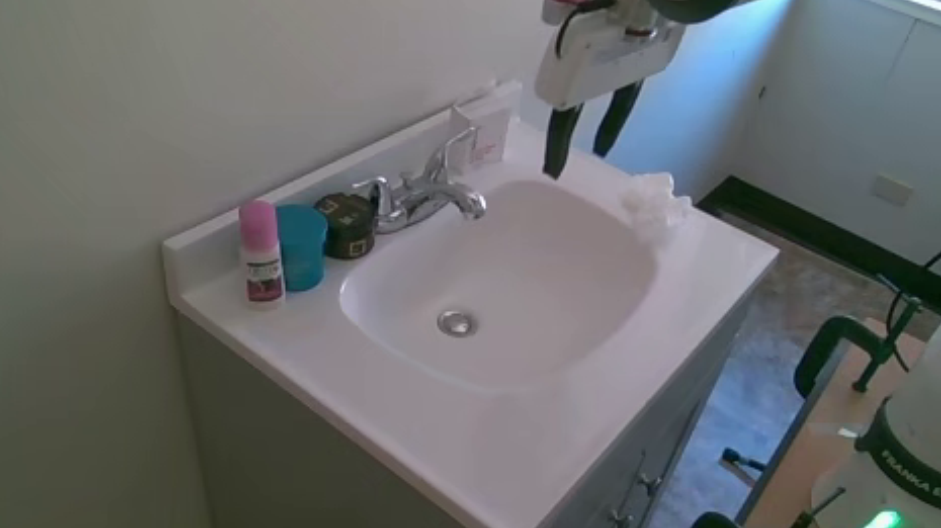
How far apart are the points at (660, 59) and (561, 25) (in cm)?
16.6
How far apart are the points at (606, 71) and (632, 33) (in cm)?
4.2
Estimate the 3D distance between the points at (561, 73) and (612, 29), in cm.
6.2
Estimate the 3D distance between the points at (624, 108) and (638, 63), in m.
0.065
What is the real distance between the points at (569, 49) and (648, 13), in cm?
8.2
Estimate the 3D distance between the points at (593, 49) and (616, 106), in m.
0.149
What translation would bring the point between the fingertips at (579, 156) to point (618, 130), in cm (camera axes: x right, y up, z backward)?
4.4, 3.0, -0.3
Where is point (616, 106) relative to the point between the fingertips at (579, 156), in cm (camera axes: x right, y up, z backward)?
3.9, 5.3, 1.2
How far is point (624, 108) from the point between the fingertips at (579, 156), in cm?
7.0
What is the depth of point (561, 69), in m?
0.739
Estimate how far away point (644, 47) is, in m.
0.806
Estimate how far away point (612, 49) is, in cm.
76.7
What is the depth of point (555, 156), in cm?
85.2
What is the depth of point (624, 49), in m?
0.784
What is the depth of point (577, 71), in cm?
74.1
